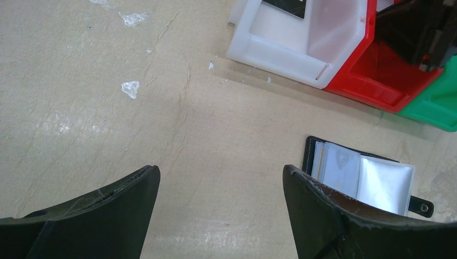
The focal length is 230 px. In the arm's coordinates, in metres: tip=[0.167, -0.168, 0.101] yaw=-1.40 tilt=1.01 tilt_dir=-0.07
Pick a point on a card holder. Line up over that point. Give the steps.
Card holder: at (421, 206)
Spot straight below the gripper: (191, 168)
Error right in the picture ≈ 0.299 m
Error up in the picture ≈ -0.051 m
Picture right, in the arm's axes = (cos(yaw), sin(yaw)) = (cos(-1.40), sin(-1.40)) = (0.170, -0.985)
Picture up, in the arm's axes = (-sin(yaw), cos(yaw)) = (0.985, 0.170)
Move = error right · picture right + error up · picture up = 0.299 · (0.170, -0.985) + (-0.051) · (0.985, 0.170) = (0.001, -0.303) m
Goal = tip + move = (0.167, -0.168) + (0.001, -0.303) = (0.168, -0.471) m
Length of the move = √(0.001² + (-0.303)²) = 0.303 m
Lined up already (within 0.02 m)? 0.303 ≥ 0.02, so no
